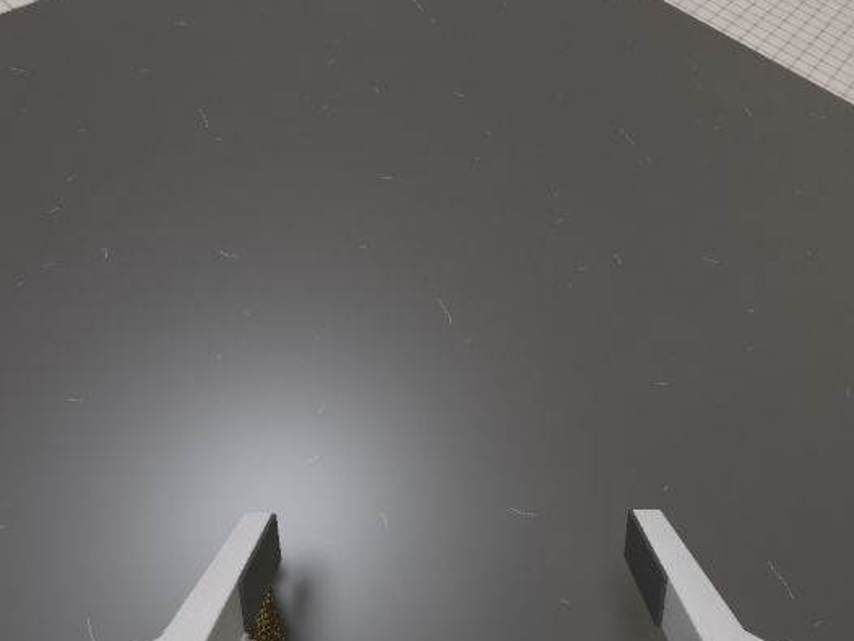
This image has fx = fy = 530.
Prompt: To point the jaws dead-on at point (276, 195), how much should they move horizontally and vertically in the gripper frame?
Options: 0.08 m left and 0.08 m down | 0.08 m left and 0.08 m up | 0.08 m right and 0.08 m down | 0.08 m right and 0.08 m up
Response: 0.08 m left and 0.08 m up

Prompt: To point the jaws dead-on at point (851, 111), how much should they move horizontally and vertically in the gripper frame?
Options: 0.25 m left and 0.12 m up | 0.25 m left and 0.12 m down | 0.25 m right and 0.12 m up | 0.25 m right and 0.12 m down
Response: 0.25 m right and 0.12 m up

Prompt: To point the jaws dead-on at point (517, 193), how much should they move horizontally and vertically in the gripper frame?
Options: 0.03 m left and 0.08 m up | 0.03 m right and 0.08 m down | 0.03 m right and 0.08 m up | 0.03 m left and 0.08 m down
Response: 0.03 m right and 0.08 m up

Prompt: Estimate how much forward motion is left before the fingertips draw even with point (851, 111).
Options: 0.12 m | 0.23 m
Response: 0.23 m

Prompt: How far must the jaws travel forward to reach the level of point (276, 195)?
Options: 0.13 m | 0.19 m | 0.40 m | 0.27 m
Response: 0.13 m

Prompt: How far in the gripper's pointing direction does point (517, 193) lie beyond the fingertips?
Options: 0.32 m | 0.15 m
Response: 0.15 m

